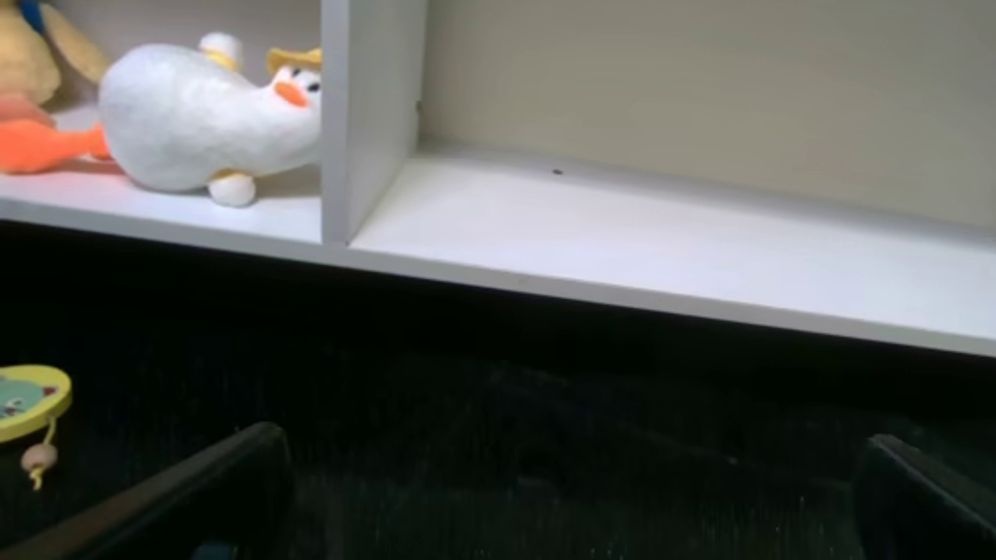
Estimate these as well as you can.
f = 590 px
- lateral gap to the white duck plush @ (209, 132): left by 19.4 cm
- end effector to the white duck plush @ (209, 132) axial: 22.3 cm
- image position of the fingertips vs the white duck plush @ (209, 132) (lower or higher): lower
